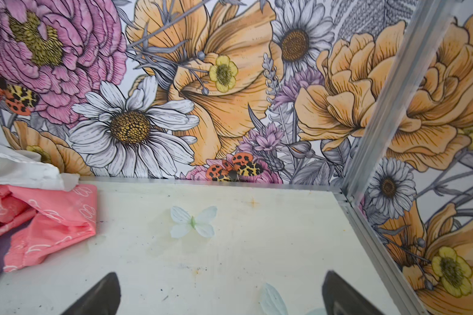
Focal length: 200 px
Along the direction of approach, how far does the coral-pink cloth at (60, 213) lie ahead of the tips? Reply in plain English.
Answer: The remaining forward travel before the fingers are even with the coral-pink cloth at (60, 213) is 22.8 cm.
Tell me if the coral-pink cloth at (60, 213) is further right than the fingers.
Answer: no
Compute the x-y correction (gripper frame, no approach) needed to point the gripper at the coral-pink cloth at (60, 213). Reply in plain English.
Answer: Aligning the claw with the coral-pink cloth at (60, 213) in the gripper's own frame takes 27.8 cm left and 14.3 cm down.
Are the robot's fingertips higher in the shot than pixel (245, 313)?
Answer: Yes.
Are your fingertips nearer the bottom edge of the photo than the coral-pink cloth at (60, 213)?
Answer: Yes.
